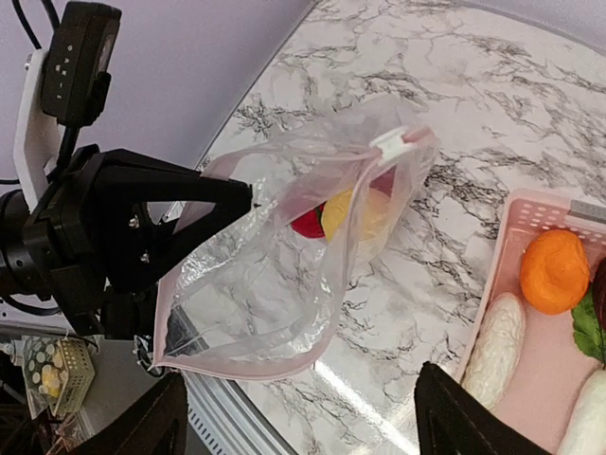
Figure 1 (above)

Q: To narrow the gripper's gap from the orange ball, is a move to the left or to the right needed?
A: right
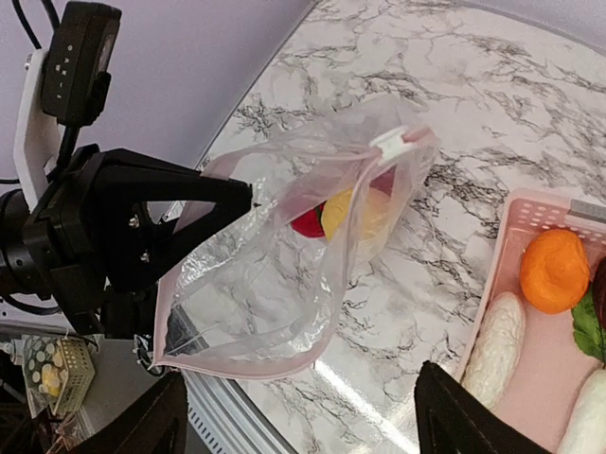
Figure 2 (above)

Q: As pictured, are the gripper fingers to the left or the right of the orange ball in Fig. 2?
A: left
